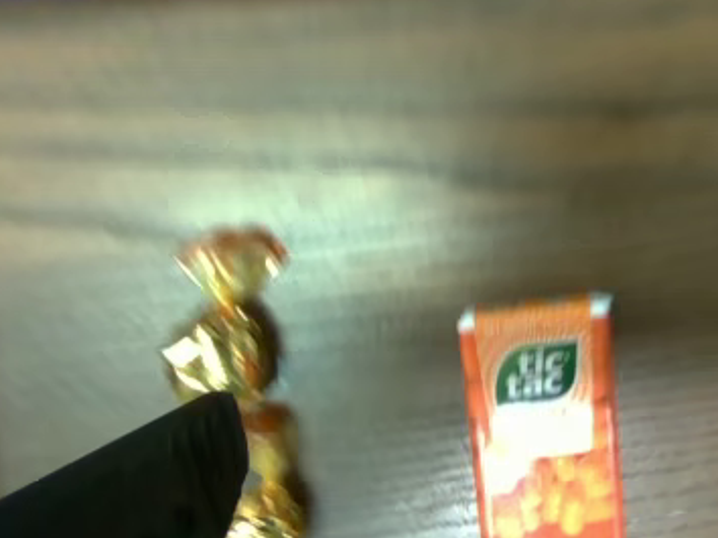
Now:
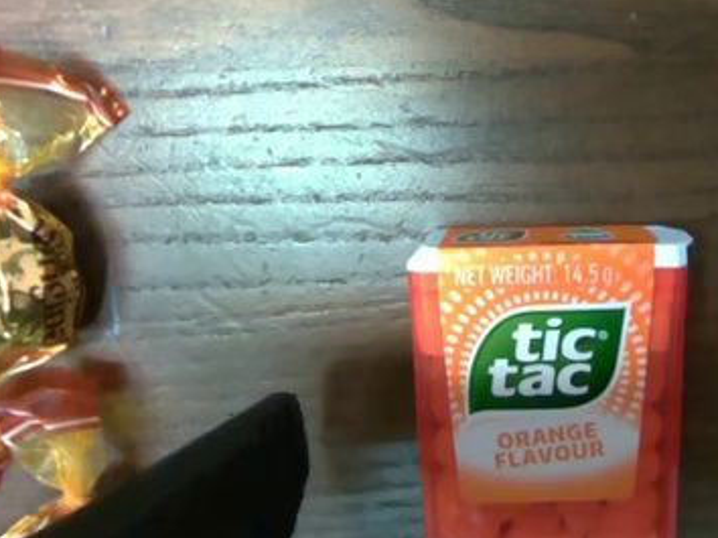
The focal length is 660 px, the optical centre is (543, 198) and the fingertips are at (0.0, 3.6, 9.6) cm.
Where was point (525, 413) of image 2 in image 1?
[527, 406]
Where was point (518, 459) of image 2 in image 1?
[525, 434]
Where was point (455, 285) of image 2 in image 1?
[483, 335]
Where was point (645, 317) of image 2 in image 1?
[590, 344]
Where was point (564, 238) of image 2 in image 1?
[541, 303]
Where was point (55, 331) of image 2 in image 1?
[257, 384]
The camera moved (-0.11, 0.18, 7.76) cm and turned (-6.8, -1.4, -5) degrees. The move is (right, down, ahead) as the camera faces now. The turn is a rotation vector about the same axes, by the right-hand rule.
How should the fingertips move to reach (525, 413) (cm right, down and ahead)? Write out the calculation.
Same point in image 1: (527, 406)
Lens distortion: small
Corrected for the turn = (527, 406) rotated by (6.8, 1.4, 5) degrees = (529, 321)
Disparity in y = 321 - 413 = -92 px
Pixels from centre = 321 - 198 = 123 px
Depth = (focal length × move down - pixels from centre × move ahead) / disparity = (660 × 0.18 - 123 × 7.76) / (-92) = (118.8 - 954.48) / (-92) = -835.68 / (-92) = 9.1 cm
Right of the camera = (x - centre x) × depth / focal length = (525 - 543) × 9.1 / 660 = -0.2 cm
Down from the camera = (y - centre y) × depth / focal length = (413 - 198) × 9.1 / 660 = 3.0 cm
Offset = (right, down, depth) - fingertips = (-0.2, 3.0, 9.1) - (0.0, 3.6, 9.6) = (-0.2, -0.6, -0.5) cm
Is that point where the fingertips would close? yes
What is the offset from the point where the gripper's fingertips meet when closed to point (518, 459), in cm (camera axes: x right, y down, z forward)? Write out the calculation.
Same point in image 1: (525, 434)
Lens distortion: small
Corrected for the turn = (525, 434) rotated by (6.8, 1.4, 5) degrees = (525, 347)
Disparity in y = 347 - 459 = -112 px
Pixels from centre = 347 - 198 = 149 px
Depth = (focal length × move down - pixels from centre × move ahead) / disparity = (660 × 0.18 - 149 × 7.76) / (-112) = (118.8 - 1156.24) / (-112) = -1037.44 / (-112) = 9.3 cm
Right of the camera = (x - centre x) × depth / focal length = (518 - 543) × 9.3 / 660 = -0.4 cm
Down from the camera = (y - centre y) × depth / focal length = (459 - 198) × 9.3 / 660 = 3.7 cm
Offset = (right, down, depth) - fingertips = (-0.4, 3.7, 9.3) - (0.0, 3.6, 9.6) = (-0.4, 0.1, -0.3) cm
Is that point where the fingertips would close? yes
